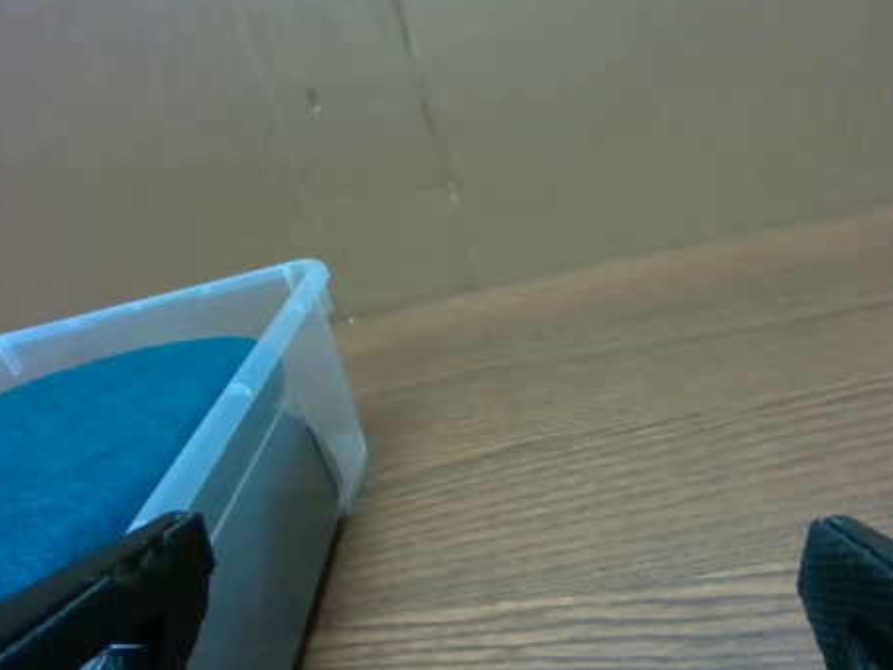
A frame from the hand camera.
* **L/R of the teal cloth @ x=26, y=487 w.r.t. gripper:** left
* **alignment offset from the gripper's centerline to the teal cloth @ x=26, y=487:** left by 19.4 cm, down by 9.8 cm
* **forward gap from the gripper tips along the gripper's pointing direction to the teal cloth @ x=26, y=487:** 13.0 cm
